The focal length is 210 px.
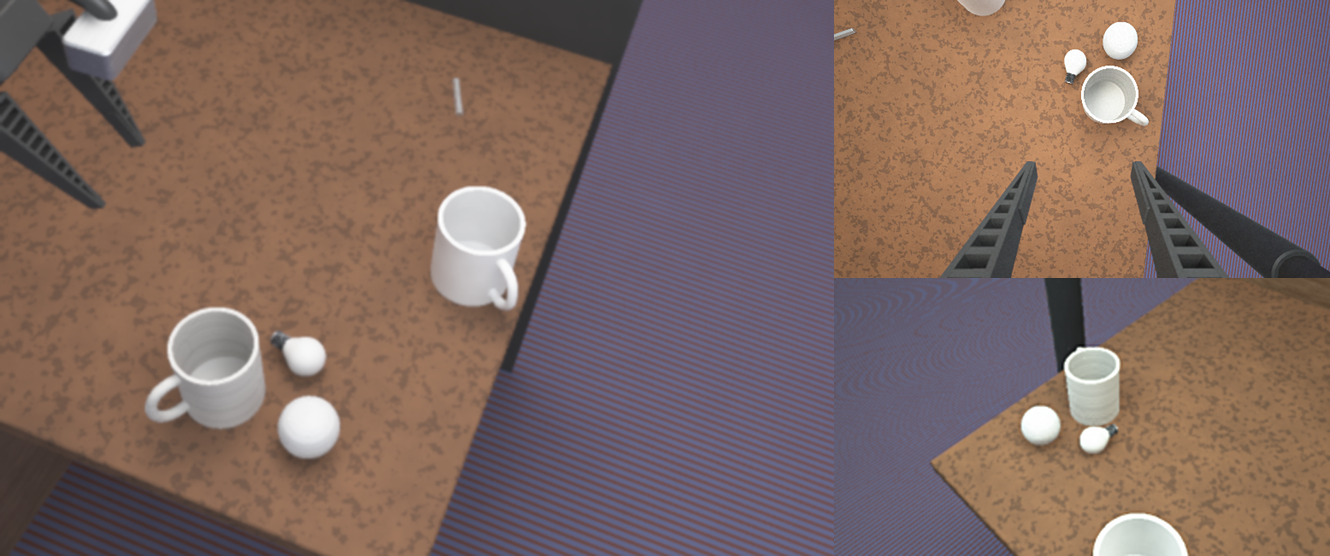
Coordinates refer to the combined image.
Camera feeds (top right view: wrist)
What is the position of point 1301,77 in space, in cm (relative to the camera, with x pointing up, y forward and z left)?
(35.9, 121.5, -127.3)

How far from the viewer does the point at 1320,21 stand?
1.193 meters

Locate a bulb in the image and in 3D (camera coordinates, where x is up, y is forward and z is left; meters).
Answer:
[1073, 65], at (0.121, 0.348, 0.013)

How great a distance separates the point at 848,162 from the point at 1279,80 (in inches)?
71.82

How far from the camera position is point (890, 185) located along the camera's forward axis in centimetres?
40.3

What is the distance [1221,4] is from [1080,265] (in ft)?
4.971

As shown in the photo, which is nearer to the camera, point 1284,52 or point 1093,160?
point 1093,160

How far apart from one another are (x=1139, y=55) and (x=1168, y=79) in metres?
0.964

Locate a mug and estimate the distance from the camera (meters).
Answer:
[1111,97], 0.380 meters

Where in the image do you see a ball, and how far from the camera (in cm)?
[1119,40], 32.4 cm

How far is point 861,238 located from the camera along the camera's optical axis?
1.347 ft

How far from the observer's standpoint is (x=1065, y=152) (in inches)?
15.44

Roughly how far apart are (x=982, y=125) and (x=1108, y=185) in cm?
25.7

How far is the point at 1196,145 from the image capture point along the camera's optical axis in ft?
4.109

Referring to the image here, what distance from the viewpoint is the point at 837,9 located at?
0.384 meters

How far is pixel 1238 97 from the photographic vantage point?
1.229 meters

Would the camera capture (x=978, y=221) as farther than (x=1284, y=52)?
No

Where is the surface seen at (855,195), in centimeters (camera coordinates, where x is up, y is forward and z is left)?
(-10.8, 40.5, 43.0)

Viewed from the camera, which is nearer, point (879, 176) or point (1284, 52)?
point (879, 176)

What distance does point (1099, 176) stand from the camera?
0.394m
